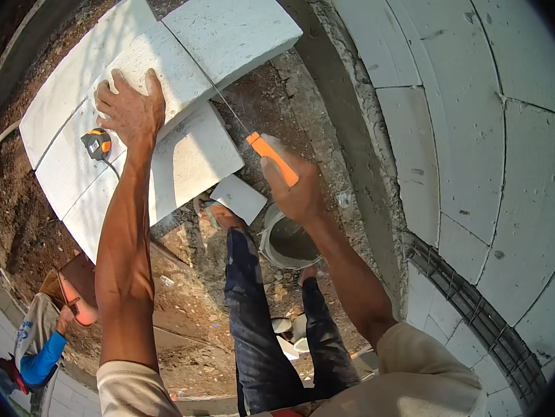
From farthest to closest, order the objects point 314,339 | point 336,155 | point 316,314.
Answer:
point 336,155 → point 316,314 → point 314,339

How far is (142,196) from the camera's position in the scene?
0.25 m

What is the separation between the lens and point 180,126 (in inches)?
16.23

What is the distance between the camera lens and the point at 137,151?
26.2cm

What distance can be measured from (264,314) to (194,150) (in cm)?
49.4

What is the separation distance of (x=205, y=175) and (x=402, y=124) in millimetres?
534

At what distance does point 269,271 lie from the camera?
1067 millimetres

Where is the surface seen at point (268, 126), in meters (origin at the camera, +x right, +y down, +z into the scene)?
(-0.037, -0.342, 0.845)

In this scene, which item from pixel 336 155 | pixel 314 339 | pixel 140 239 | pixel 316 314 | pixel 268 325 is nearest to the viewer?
pixel 140 239

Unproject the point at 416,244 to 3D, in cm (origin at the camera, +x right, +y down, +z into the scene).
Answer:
(66.8, 17.2, 85.9)

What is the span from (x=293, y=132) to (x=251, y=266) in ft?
1.87

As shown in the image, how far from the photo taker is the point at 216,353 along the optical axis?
63.57 inches

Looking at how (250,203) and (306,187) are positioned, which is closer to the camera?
(306,187)

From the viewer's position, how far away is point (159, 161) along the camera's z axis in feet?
1.42

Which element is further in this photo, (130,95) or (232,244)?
(232,244)

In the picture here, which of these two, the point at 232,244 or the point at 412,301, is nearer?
the point at 232,244

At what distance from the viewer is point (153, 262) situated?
989 mm

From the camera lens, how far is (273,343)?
52.0 centimetres

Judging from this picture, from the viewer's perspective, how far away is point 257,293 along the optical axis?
63.8 centimetres

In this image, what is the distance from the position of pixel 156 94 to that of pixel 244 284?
576 mm

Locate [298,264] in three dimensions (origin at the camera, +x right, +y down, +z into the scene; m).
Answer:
(0.088, 0.230, 0.863)

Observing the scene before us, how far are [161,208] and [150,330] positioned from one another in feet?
1.18

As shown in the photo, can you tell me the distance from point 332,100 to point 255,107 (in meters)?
0.31
